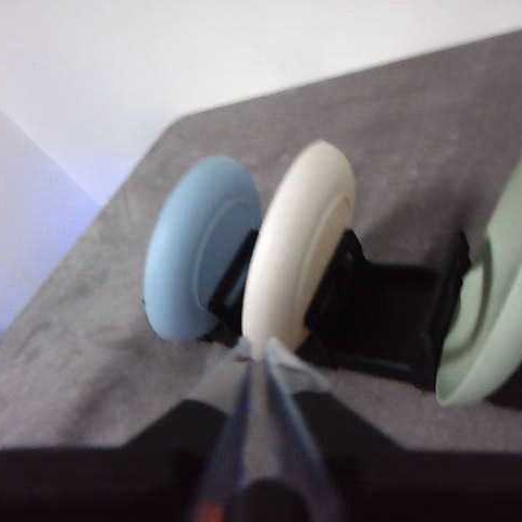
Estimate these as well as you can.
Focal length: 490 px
What is the depth value of the blue plate? Roughly is fine.
45 cm

The length of the blue plate is what? Roughly is fine.
19 cm

How far off is the rack from whoever took this picture? Roughly is fine.
46 cm

